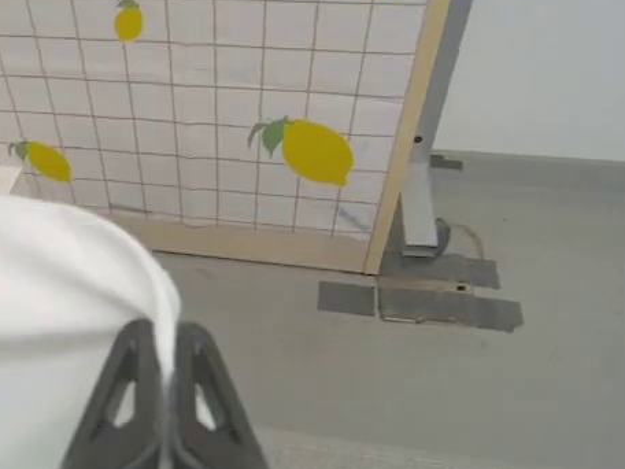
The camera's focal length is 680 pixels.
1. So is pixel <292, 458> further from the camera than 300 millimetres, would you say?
yes
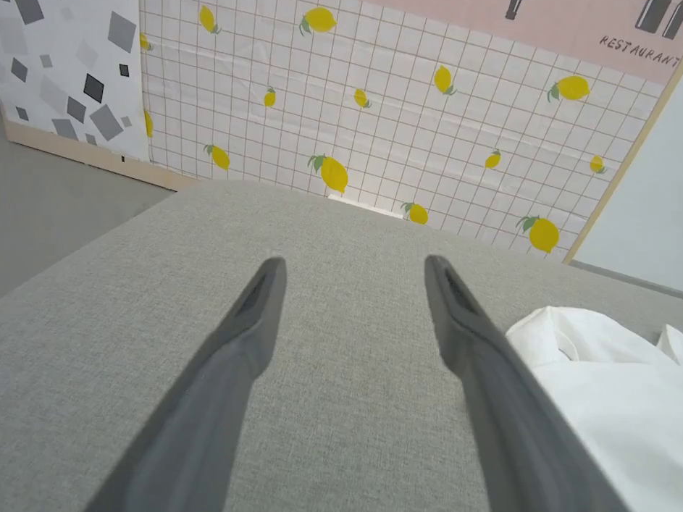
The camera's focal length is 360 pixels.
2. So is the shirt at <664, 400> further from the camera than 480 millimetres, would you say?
no
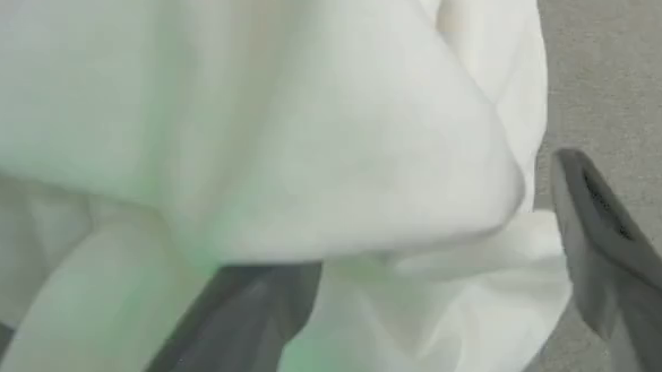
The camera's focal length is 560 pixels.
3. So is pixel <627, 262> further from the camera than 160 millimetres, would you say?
no
